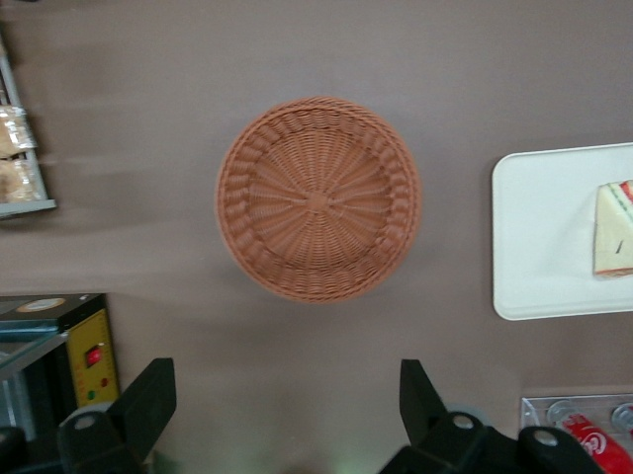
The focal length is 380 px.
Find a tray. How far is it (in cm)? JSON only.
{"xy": [544, 247], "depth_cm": 59.9}
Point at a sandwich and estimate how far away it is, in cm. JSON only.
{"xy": [613, 229], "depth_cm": 58.9}
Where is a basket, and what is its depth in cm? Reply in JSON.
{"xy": [318, 197], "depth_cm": 58.2}
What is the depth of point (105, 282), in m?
0.63
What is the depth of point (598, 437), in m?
0.62
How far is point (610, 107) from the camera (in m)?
0.56
